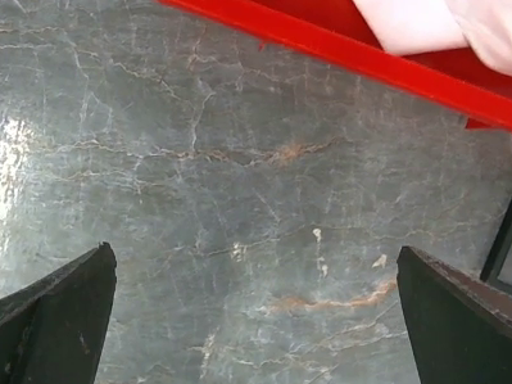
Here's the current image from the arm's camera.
Suppose the planner mirrors the frame horizontally. Which side, right or left, holds the little black box near x=504, y=248? Return JSON. Answer: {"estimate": "left"}
Viewed in portrait after a clockwise quarter-turn, does the little black box near x=504, y=248 lie toward the bottom or top? Return JSON. Answer: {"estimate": "bottom"}
